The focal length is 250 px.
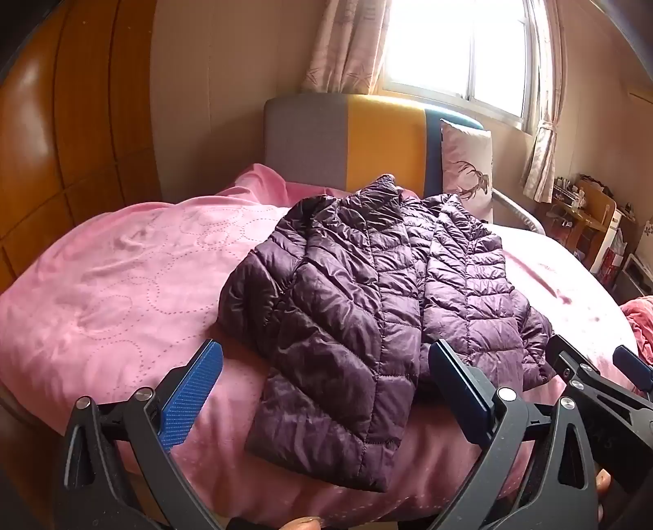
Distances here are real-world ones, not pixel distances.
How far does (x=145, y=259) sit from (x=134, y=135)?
3.734 ft

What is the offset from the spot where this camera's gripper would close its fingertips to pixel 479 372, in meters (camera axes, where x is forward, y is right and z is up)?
(-0.051, 0.060, -0.004)

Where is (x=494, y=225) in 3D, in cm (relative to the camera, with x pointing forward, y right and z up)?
(58.6, 47.1, 12.9)

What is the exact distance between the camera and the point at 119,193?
37.18 inches

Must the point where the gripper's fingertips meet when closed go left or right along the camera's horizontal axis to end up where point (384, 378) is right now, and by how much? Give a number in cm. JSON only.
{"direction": "right", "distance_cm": 4.4}

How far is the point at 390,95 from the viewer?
107.5 centimetres

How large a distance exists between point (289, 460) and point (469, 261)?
0.36 m

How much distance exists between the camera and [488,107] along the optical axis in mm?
1127

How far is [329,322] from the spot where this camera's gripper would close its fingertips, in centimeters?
7.0

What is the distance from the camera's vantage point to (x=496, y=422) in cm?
5.7

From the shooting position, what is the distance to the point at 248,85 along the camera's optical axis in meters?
1.00

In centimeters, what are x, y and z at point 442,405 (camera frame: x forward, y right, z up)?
(18.1, 10.1, -11.6)

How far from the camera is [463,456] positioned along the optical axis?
13.9 centimetres

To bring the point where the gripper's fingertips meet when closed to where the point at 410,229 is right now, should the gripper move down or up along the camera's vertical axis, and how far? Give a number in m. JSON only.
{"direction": "up", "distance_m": 0.107}

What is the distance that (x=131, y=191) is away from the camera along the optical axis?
104.9cm

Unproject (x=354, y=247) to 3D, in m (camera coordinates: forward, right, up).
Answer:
(0.309, 0.034, 0.030)

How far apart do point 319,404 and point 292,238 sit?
0.22m

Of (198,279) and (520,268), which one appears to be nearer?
(198,279)

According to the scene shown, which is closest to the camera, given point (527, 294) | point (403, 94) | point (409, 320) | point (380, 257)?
point (409, 320)

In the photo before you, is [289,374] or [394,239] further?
[394,239]

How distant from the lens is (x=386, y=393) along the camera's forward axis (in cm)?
16.8

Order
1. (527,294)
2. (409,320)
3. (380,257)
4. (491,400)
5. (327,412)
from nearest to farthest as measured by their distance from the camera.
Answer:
(491,400) < (327,412) < (409,320) < (380,257) < (527,294)

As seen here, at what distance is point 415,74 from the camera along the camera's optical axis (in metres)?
1.07

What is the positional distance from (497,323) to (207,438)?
30.1cm

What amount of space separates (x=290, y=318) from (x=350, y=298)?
0.06 metres

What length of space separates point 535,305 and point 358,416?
403 millimetres

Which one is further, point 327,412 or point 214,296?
point 214,296
